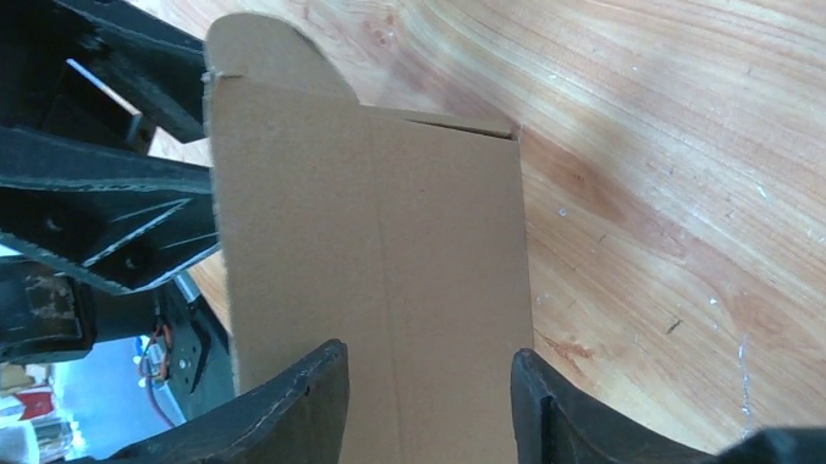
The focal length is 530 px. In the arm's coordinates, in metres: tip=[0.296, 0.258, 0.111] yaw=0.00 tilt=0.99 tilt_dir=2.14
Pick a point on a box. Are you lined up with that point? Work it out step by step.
Box: pixel (373, 225)
Going straight down, the gripper lands at: (581, 314)
Error right in the image ~ -0.029 m
Error up in the image ~ 0.037 m
Image right, in the arm's axes = (cos(yaw), sin(yaw)) = (cos(0.00), sin(0.00)) = (1.000, 0.000)
Image up, in the arm's axes = (-sin(yaw), cos(yaw)) = (0.000, 1.000)
Move = error right * image right + error up * image up = -0.029 * (1.000, 0.000) + 0.037 * (0.000, 1.000) = (-0.029, 0.037) m
Target = tip + move = (0.296, 0.258) + (-0.029, 0.037) = (0.267, 0.295) m
Distance to move = sqrt((-0.029)**2 + 0.037**2) = 0.047 m
Lined up (within 0.02 m)? 0.047 >= 0.02, so no
